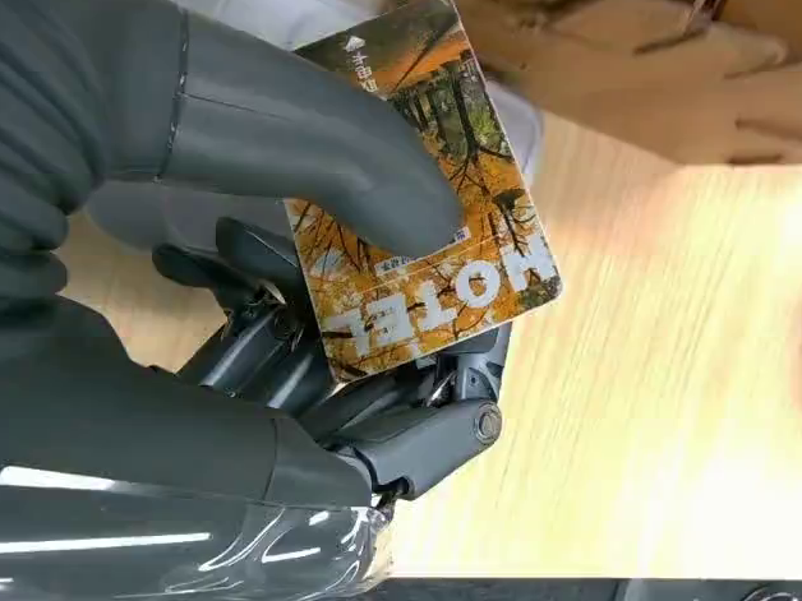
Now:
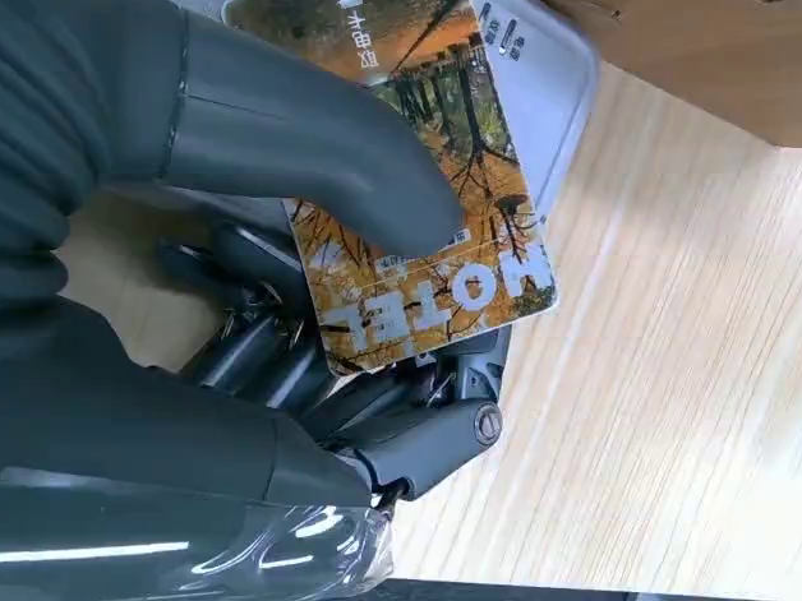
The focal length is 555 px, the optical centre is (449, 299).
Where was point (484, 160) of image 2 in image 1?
moved
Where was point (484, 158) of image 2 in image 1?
moved
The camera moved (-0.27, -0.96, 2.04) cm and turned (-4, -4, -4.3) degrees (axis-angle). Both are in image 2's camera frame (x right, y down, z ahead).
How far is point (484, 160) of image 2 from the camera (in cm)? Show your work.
Match in image 1: it moved, so can't triangulate
Depth by eye: about 12.0 cm
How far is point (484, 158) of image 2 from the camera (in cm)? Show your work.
Match in image 1: it moved, so can't triangulate
Depth by eye: about 12.0 cm
